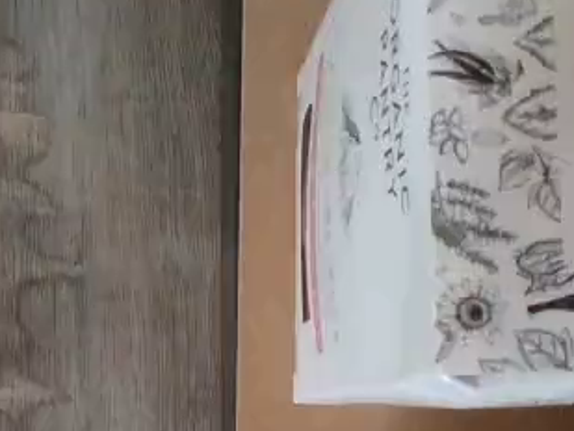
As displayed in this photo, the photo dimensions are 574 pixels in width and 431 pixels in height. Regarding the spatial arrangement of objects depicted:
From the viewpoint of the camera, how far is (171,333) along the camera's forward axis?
0.454 metres

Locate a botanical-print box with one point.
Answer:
(532,114)

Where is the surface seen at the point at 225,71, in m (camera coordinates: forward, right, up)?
(0.475, -0.026, 0.061)

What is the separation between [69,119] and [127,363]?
0.340 feet

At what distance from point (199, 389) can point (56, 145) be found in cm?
11.6

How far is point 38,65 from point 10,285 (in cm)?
9.2

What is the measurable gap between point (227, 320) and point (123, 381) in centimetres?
4.9

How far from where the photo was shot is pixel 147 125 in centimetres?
46.7

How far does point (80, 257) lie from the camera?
1.491ft

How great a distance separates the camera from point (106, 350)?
0.449 metres

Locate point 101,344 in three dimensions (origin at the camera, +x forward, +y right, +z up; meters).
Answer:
(0.450, -0.076, -0.052)

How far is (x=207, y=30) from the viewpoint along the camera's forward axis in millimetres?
478

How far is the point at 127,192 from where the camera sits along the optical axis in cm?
46.2

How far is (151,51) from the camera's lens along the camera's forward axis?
1.552 ft

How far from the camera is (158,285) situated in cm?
45.7
